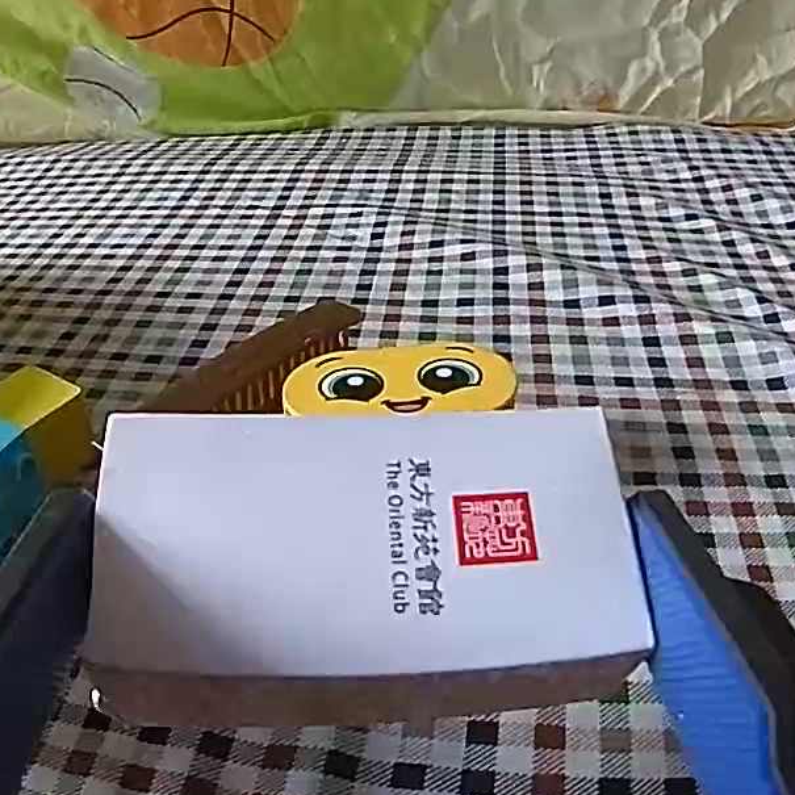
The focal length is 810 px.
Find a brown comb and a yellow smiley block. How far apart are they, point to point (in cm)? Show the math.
Brown comb: pixel (256, 369), depth ≈ 23.5 cm
Yellow smiley block: pixel (401, 383), depth ≈ 21.1 cm
Gap across the image ≈ 4.1 cm
Depth gap = 23.5 - 21.1 = 2.4 cm
Total distance = sqrt(gap across the image^2 + depth gap^2) = sqrt(4.1^2 + 2.4^2) = 4.8 cm
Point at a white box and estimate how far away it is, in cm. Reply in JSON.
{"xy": [368, 538], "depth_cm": 10.4}
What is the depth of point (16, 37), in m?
0.492
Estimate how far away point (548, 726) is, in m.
0.146
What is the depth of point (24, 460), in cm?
19.3
